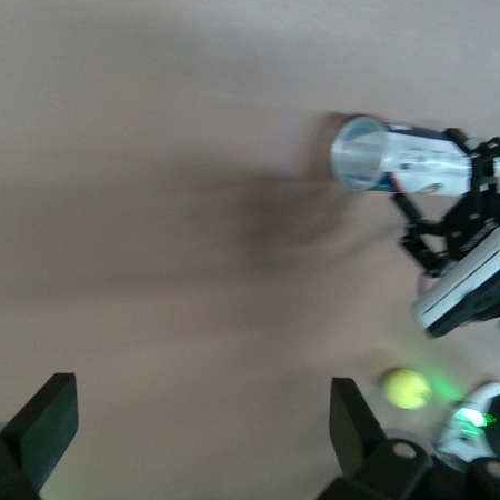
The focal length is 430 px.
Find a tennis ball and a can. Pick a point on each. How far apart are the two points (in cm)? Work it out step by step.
Tennis ball: at (407, 388), depth ≈ 73.0 cm
Can: at (379, 155), depth ≈ 42.8 cm
Offset across the image ≈ 37.1 cm
Depth offset = 73.0 − 42.8 = 30.2 cm
Straight-line distance = √(offset across the image² + depth offset²) = √(37.1² + 30.2²) = 47.8 cm
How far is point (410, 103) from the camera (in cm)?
49.5
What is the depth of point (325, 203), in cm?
50.9
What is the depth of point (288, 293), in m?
0.555
